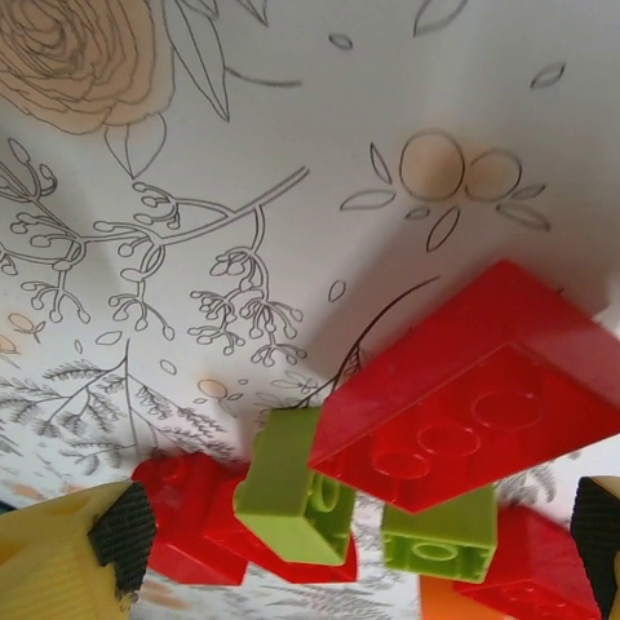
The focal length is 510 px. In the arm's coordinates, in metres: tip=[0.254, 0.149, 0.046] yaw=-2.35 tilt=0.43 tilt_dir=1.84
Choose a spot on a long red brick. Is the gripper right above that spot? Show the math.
Long red brick: pixel (477, 388)
Going straight down, the gripper lands at: (379, 431)
Offset right in the image ≈ 0.016 m
Offset up in the image ≈ 0.020 m
Image right, in the arm's axes = (cos(yaw), sin(yaw)) = (cos(-2.35), sin(-2.35)) = (-0.703, -0.711)
Image up, in the arm's axes = (-sin(yaw), cos(yaw)) = (0.711, -0.703)
Move = offset right * image right + offset up * image up = 0.016 * (-0.703, -0.711) + 0.020 * (0.711, -0.703) = (0.003, -0.025) m
Goal = tip + move = (0.254, 0.149) + (0.003, -0.025) = (0.257, 0.124) m
Length of the move = sqrt(0.003^2 + (-0.025)^2) = 0.025 m
Lined up (within 0.02 m)? 0.025 >= 0.02, so no
